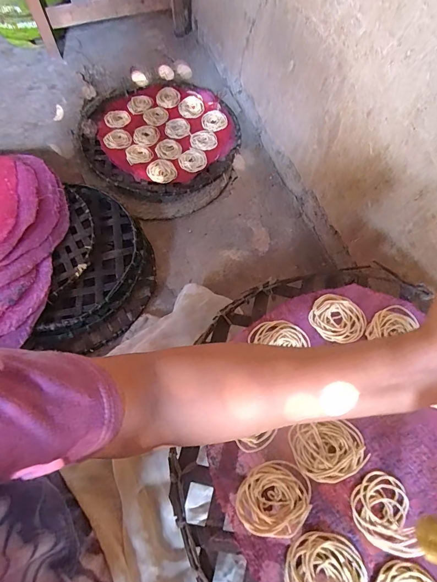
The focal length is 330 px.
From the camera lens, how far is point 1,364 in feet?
0.63

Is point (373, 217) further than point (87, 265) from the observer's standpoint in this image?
No

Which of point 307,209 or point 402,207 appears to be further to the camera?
point 307,209

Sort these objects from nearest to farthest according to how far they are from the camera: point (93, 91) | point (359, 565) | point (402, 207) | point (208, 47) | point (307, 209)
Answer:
point (359, 565)
point (402, 207)
point (307, 209)
point (93, 91)
point (208, 47)

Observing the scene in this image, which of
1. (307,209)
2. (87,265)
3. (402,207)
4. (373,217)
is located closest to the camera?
(402,207)

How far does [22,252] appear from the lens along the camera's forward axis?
2.153ft

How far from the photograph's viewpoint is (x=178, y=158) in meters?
0.84

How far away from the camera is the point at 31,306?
2.026 ft

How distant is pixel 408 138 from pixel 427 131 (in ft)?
0.10

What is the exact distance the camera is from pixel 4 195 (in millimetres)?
711

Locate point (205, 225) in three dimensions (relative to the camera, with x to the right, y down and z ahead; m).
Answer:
(-0.032, -0.154, 0.782)

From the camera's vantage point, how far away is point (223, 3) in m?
0.93

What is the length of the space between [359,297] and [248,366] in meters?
0.22

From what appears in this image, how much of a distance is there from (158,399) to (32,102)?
3.265ft

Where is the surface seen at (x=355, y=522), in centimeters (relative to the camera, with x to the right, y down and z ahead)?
(13.3, 22.4, 32.3)

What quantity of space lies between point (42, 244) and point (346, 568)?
0.69 meters

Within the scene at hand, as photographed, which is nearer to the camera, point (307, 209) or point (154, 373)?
point (154, 373)

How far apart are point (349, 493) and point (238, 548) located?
12.2cm

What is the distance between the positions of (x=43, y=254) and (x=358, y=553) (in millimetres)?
675

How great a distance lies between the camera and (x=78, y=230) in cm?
70.9

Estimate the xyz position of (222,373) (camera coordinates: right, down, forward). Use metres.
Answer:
(0.003, 0.067, 0.269)

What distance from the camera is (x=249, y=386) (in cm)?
26.6

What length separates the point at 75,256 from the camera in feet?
2.23
